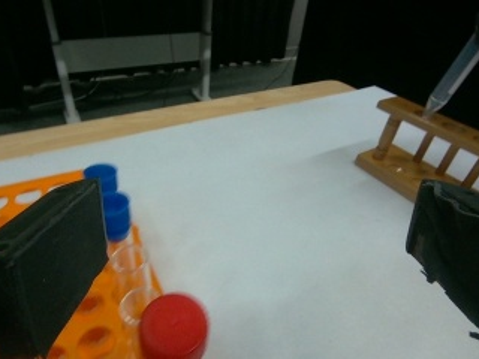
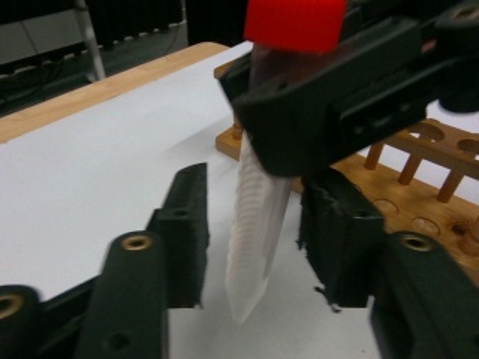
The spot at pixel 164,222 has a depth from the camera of 0.09m.
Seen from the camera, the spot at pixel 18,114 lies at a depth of 0.41m.
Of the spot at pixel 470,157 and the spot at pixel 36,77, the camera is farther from the spot at pixel 36,77.
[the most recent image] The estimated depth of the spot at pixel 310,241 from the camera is 0.11m.
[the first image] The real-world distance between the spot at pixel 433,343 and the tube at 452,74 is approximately 0.23m.
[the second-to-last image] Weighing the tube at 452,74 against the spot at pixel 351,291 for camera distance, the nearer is the spot at pixel 351,291.
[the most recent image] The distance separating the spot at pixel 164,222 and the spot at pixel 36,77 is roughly 2.16m.
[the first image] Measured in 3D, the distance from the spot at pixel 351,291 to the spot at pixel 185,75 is 2.21m.
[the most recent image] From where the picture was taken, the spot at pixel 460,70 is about 0.06m away.
